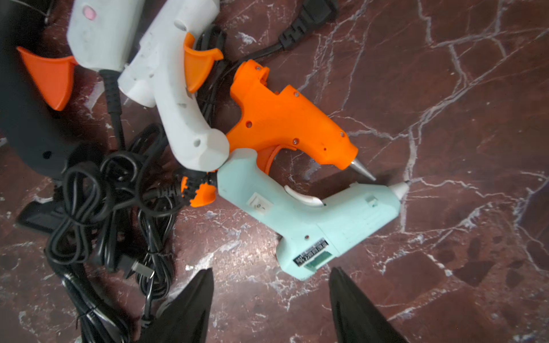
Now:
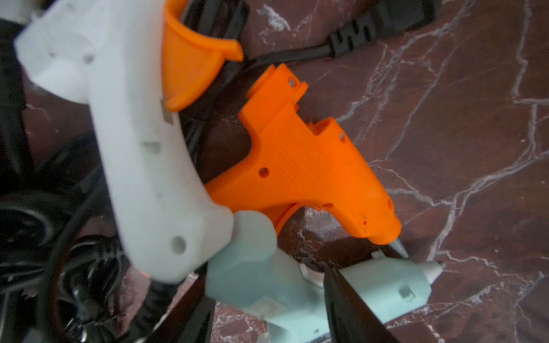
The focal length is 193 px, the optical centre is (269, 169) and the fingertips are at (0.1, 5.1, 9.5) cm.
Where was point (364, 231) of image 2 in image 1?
[326, 155]
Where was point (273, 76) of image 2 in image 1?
[245, 66]
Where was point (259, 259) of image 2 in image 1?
[245, 164]
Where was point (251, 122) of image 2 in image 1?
[236, 95]
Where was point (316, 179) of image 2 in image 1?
[283, 123]
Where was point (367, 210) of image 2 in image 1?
[324, 139]
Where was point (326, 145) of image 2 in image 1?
[284, 100]
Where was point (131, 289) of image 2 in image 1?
[179, 237]
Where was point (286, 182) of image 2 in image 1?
[264, 128]
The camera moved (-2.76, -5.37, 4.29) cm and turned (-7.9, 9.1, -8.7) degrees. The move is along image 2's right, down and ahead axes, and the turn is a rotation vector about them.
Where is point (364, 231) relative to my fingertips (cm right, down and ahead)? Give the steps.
Match in image 1: (326, 155)
Lens distortion: small
With the camera's turn undone = (326, 155) rotated by (7.9, -9.1, 8.7) degrees = (298, 135)
Disparity in y = 135 − 231 = -96 px
Pixels from centre = 135 − 169 = -34 px
Depth = (focal length × move down − pixels from centre × move ahead) / disparity = (193 × (-5.37) − (-34) × 4.29) / (-96) = (-1036.41 − (-145.86)) / (-96) = -890.55 / (-96) = 9.3 cm
Right of the camera ≈ 4.6 cm
Down from the camera ≈ 2.8 cm
Offset = (right, down, depth) − fingertips = (4.6, 2.8, 9.3) − (0.1, 5.1, 9.5) = (4.5, -2.3, -0.2) cm
Would the fingertips close on that exact spot? no
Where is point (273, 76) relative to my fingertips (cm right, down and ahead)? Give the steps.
Match in image 1: (245, 66)
Lens distortion: small, but non-square pixels can throw off triangulation
Depth by eye ≈ 7.9 cm
Right of the camera ≈ 0.2 cm
Down from the camera ≈ -3.5 cm
Offset = (right, down, depth) − fingertips = (0.2, -3.5, 7.9) − (0.1, 5.1, 9.5) = (0.1, -8.6, -1.6) cm
Would the fingertips close on that exact spot? no
